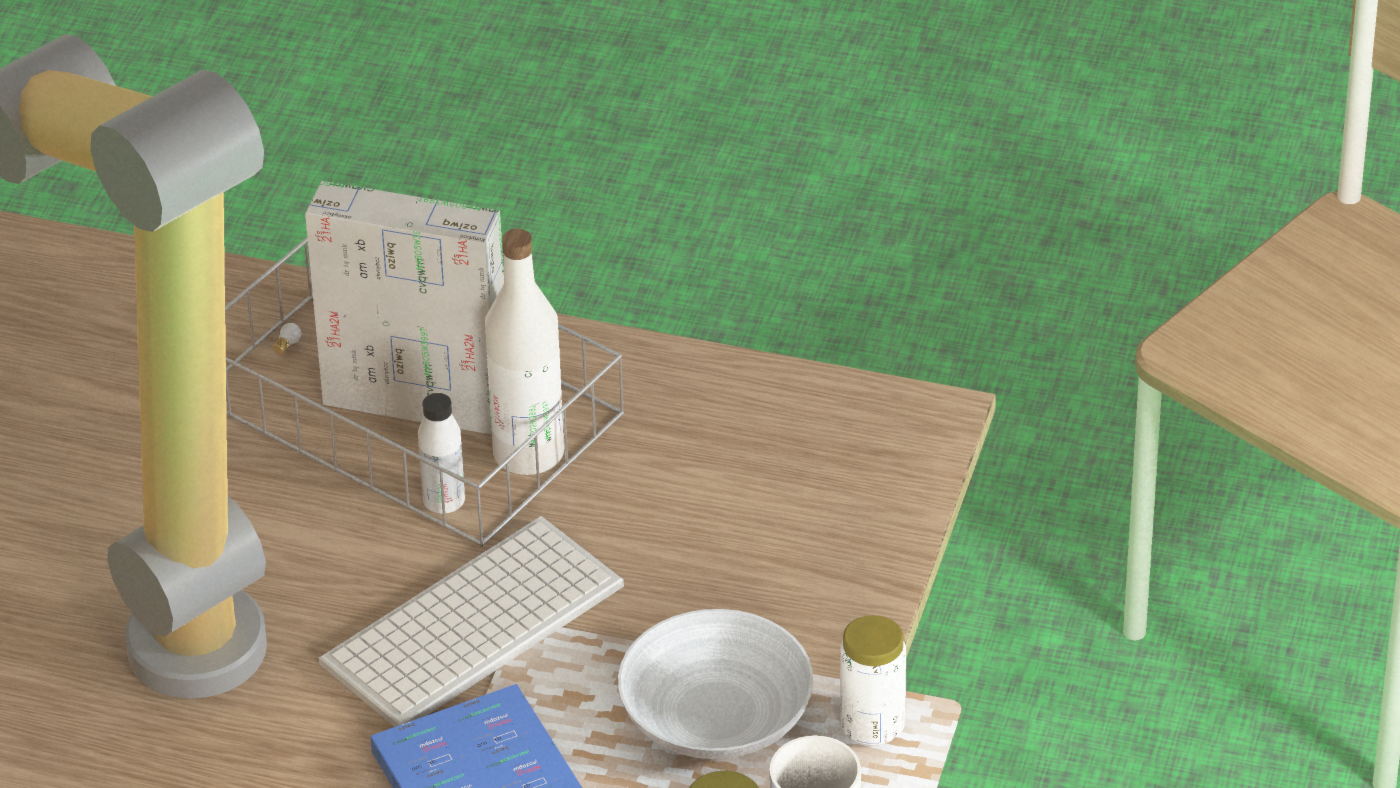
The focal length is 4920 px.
distance camera to the bowl seen at (715, 683): 4.99 m
viewer distance to the box seen at (403, 301): 5.17 m
point (56, 81) distance from lens: 4.77 m
the keyboard seen at (471, 623) depth from viewpoint: 5.04 m
the bottle seen at (441, 452) z distance from camera: 5.12 m
far object point (203, 239) vs point (277, 278): point (277, 278)
